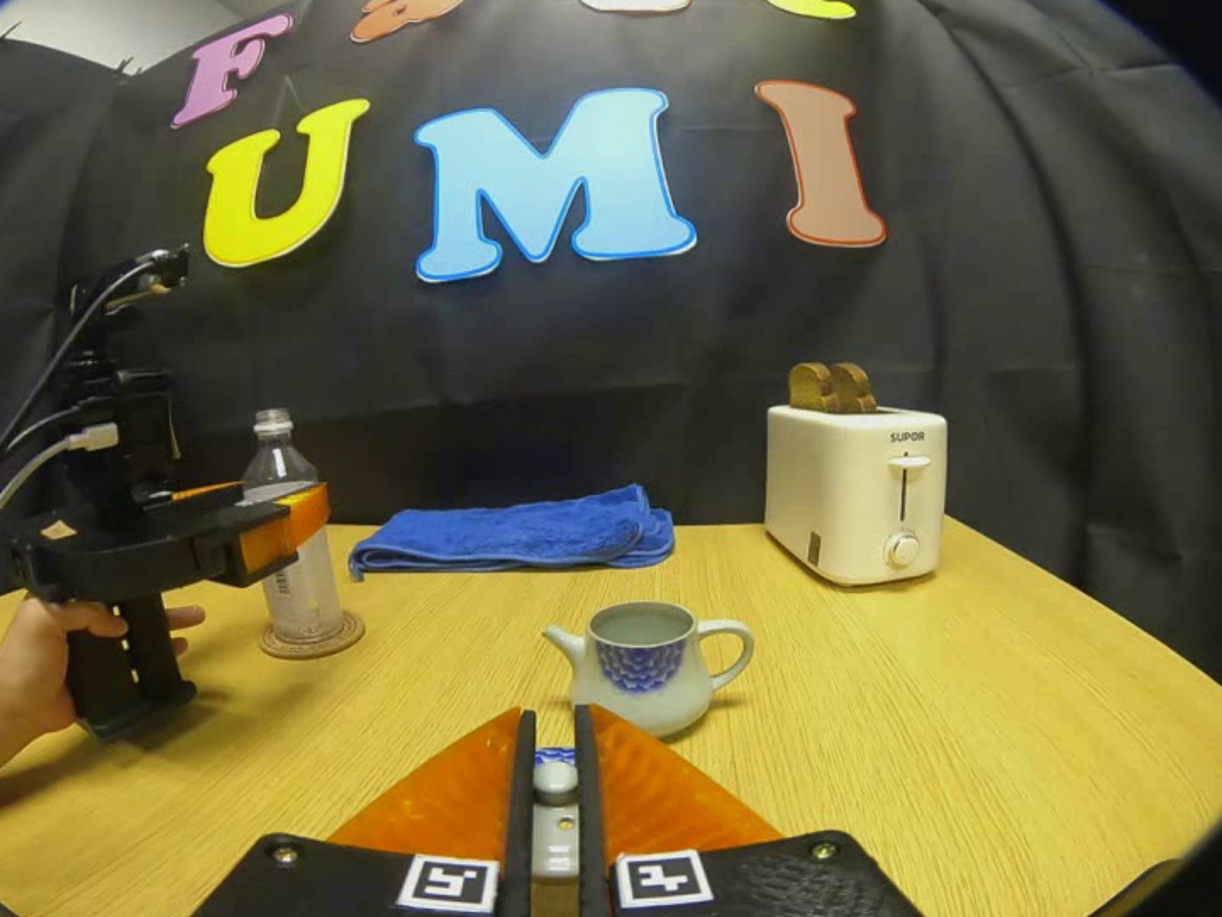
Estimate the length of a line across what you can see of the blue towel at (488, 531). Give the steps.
Real size ≈ 34.3 cm
Edges: (369, 537), (672, 524)
Apparent size = √((672 - 369)² + (537 - 524)²) = 303 px
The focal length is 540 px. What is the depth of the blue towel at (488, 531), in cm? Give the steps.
Depth = focal length × real size / apparent size = 540 × 34.3 / 303 = 61.1 cm
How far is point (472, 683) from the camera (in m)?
0.33
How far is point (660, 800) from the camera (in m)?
0.09
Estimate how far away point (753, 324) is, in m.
0.60
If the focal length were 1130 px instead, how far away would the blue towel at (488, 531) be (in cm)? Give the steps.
Depth = focal length × real size / apparent size = 1130 × 34.3 / 303 = 127.9 cm
